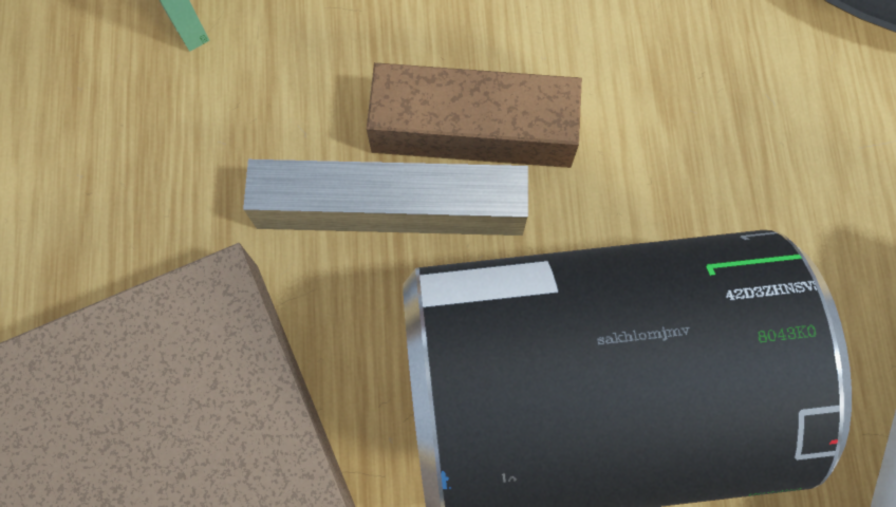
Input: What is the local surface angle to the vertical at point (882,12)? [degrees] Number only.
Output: 60
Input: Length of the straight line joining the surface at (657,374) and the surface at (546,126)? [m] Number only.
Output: 0.11
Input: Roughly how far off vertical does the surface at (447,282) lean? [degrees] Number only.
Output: 44
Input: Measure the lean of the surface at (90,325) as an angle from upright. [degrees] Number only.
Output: 90
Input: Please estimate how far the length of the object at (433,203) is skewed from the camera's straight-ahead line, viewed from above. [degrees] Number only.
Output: 88
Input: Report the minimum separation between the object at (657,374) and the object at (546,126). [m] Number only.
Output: 0.04
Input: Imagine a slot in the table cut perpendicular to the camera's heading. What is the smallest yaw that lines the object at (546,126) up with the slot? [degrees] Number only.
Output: 5
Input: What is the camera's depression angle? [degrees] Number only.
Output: 74
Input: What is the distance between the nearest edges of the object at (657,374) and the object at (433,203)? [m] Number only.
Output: 0.02
